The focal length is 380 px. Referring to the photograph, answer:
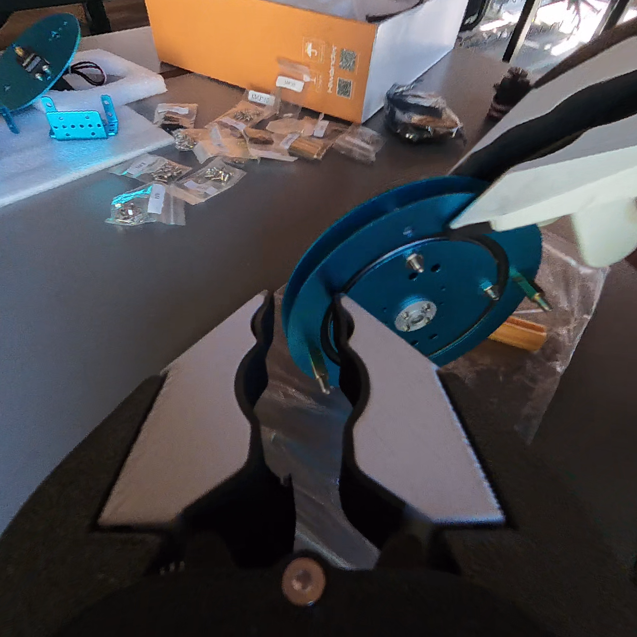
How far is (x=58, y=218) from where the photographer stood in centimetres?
29.0

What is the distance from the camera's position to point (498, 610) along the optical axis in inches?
1.88

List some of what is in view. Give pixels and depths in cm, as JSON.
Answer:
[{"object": "blue disc assembly", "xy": [436, 290], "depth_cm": 16.6}]

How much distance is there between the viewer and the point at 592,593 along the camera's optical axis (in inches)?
2.11

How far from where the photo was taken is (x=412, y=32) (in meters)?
0.436

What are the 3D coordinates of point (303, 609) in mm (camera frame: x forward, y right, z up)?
(49, -2, -39)

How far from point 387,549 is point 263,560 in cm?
13.1

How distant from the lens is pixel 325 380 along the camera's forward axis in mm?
169

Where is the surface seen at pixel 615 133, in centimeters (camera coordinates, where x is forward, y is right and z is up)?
(12.4, 9.2, 5.7)

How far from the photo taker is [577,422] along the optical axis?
0.219 m

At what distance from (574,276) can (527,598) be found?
11.88 inches

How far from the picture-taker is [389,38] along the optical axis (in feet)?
1.278

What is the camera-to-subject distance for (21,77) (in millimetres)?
372
